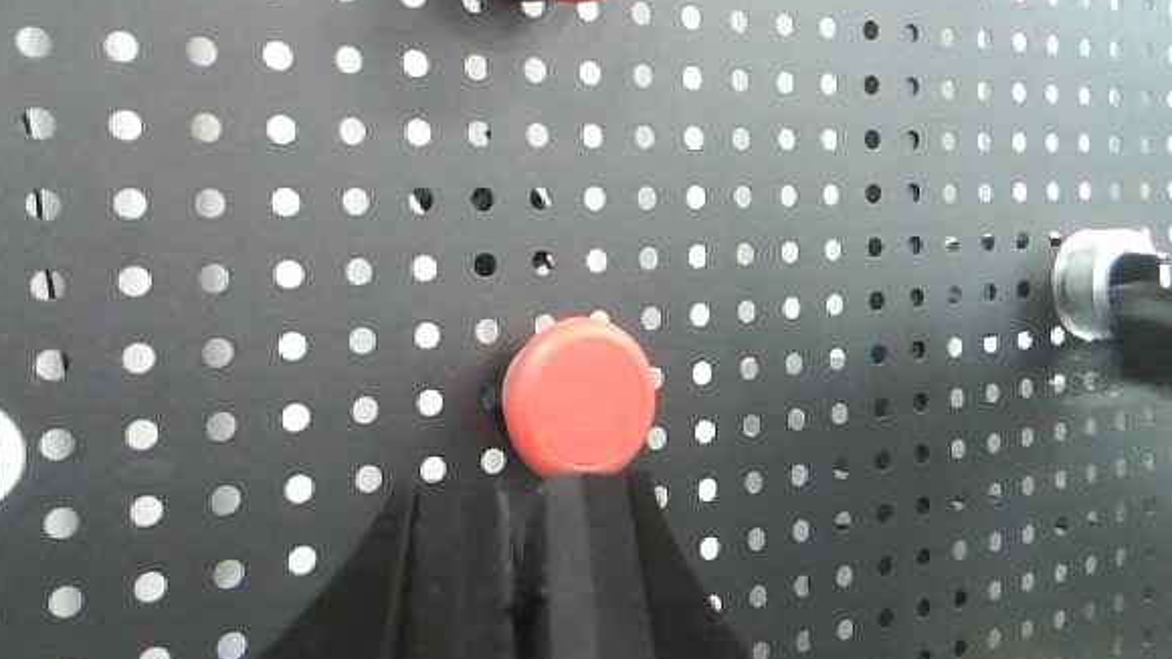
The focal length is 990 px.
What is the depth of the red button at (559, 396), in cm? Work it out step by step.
Actual size: about 3.7 cm
Edge pixels: (504, 396), (655, 396)
Apparent size = 655 - 504 = 151 px
Depth = focal length * actual size / apparent size = 990 * 3.7 / 151 = 24.3 cm
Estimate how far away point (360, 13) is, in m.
0.223
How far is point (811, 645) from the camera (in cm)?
29.5
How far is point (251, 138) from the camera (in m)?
0.213
